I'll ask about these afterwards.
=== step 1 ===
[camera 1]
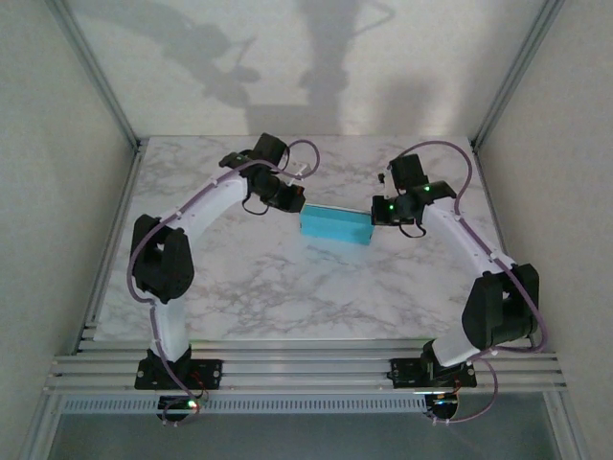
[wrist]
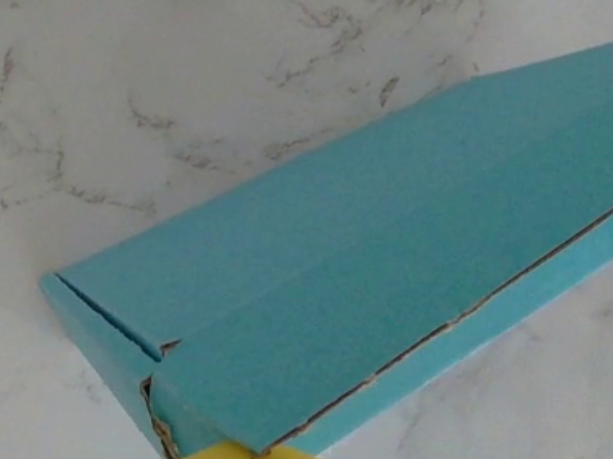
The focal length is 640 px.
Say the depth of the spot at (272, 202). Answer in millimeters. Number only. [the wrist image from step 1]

200

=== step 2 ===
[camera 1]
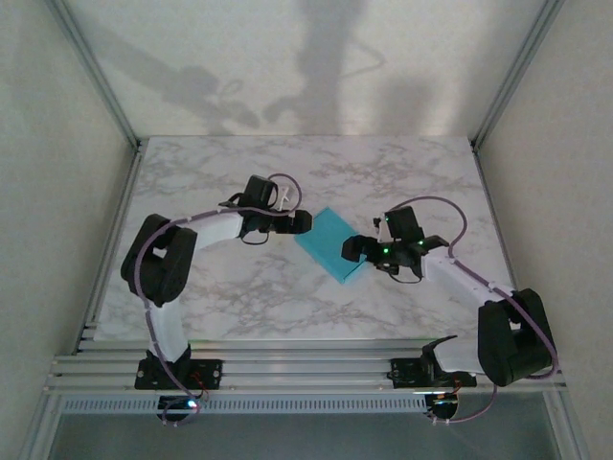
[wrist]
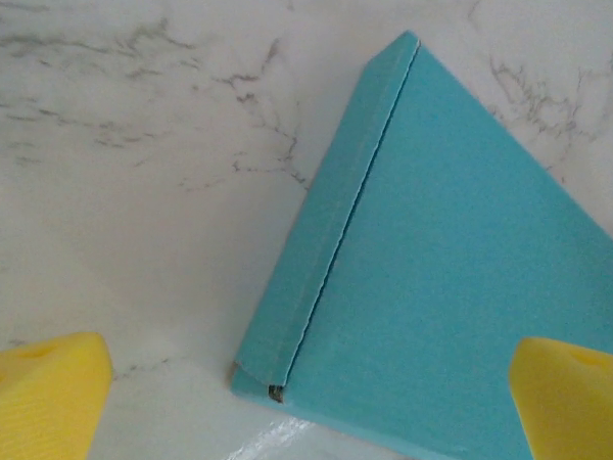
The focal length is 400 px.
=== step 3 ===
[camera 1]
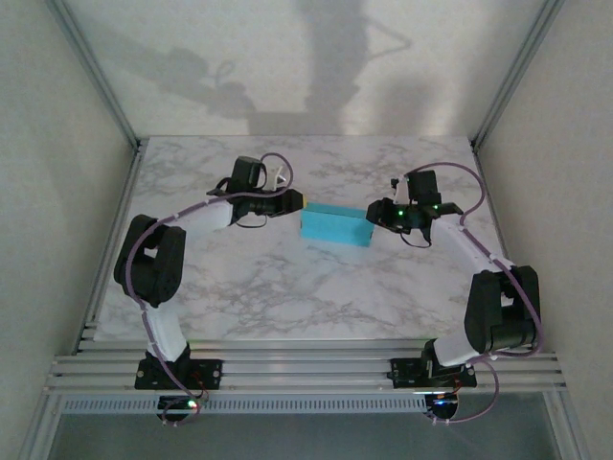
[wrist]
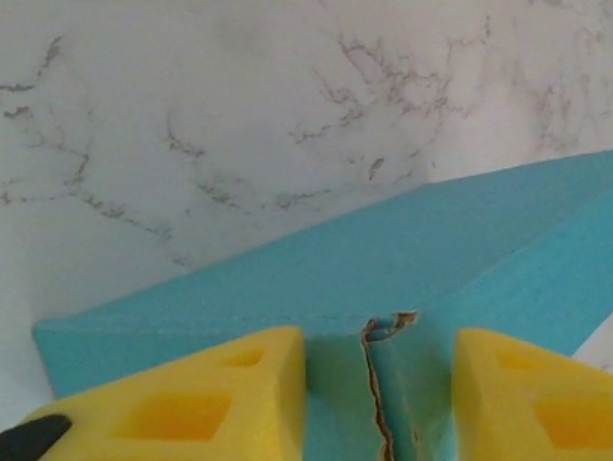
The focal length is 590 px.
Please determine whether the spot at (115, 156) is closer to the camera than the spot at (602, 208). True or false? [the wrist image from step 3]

false

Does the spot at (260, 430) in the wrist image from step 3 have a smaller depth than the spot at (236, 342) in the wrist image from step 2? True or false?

true

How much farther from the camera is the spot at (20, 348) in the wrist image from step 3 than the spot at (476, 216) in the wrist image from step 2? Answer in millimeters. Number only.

29

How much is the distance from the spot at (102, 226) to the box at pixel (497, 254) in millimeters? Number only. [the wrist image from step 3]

127

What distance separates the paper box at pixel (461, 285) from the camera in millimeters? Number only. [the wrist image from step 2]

144

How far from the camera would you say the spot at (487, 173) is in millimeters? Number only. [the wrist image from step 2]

152

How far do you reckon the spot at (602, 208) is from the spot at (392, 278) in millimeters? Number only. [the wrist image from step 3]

67

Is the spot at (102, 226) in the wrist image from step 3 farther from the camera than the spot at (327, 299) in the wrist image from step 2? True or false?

true

